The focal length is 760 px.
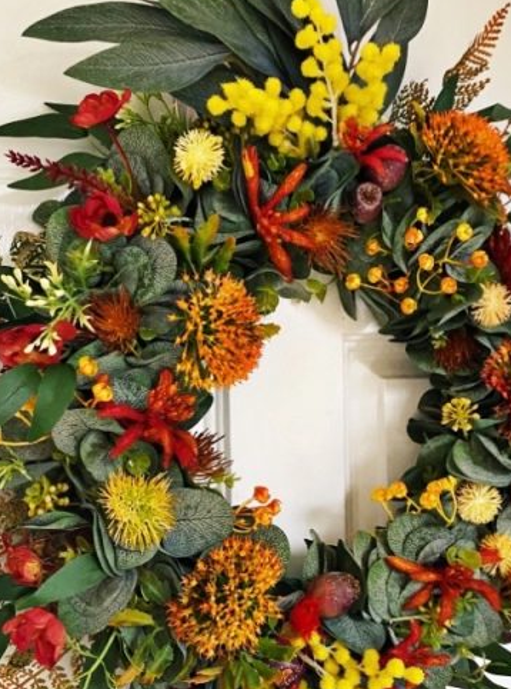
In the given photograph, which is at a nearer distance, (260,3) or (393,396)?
(260,3)

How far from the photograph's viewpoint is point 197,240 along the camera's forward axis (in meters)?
0.63

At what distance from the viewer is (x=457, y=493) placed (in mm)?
696

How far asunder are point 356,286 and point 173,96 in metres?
0.23

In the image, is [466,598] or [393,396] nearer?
[466,598]

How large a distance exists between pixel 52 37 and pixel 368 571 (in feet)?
1.70

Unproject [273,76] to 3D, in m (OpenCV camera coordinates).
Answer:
(0.02, -0.23, 0.69)

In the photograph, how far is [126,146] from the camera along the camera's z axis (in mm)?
652

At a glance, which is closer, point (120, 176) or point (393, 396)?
point (120, 176)

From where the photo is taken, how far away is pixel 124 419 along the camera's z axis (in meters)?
0.61

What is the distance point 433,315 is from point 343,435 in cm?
16

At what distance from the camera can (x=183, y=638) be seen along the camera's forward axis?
609 mm

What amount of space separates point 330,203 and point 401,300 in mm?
110

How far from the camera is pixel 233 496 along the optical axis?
0.75 meters

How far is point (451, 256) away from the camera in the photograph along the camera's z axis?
0.69 m

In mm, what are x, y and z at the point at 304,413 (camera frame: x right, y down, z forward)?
(50, 70, 761)

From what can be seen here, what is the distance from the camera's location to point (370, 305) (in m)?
0.74

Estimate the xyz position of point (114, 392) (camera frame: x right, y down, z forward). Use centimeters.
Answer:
(-11, 4, 61)

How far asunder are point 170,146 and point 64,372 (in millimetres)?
223

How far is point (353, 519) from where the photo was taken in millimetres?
781

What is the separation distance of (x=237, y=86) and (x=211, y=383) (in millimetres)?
239
